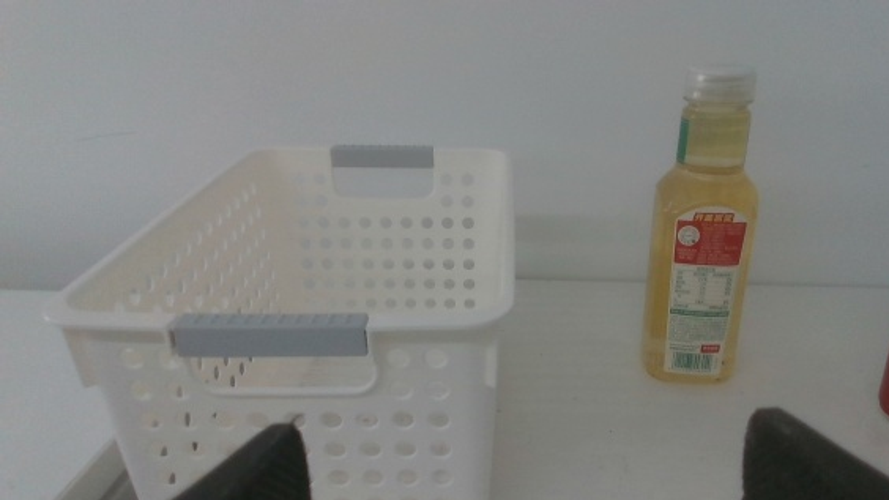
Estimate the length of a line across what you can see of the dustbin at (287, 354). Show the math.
True size ≈ 16.4 cm
Opposite edges: (71, 354), (497, 354)
Size in the image = 497 − 71 = 426 px
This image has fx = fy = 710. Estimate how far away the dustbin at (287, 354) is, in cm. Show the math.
Depth = focal length × true size / size in the image = 710 × 16.4 / 426 = 27.3 cm
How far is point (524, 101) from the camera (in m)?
0.58
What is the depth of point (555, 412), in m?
0.46
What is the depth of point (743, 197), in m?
0.43
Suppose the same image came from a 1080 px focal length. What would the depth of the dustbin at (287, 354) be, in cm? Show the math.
Depth = focal length × true size / size in the image = 1080 × 16.4 / 426 = 41.6 cm
